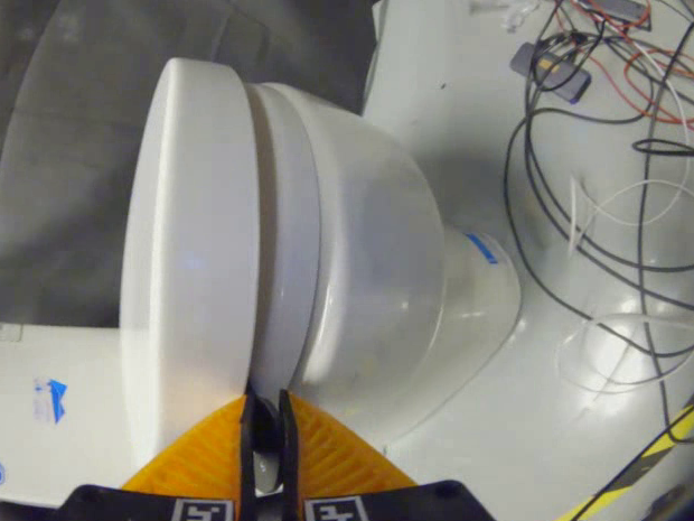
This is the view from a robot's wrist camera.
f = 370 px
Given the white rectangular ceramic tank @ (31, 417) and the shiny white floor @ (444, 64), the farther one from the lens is the shiny white floor.
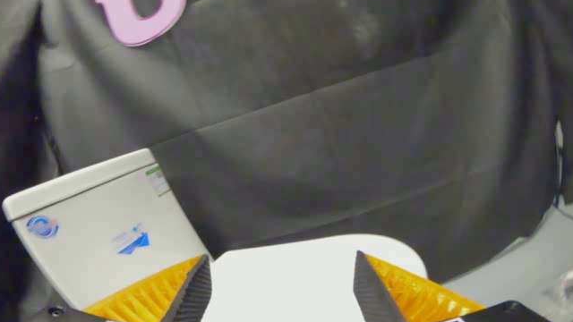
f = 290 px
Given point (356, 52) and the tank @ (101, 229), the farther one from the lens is point (356, 52).
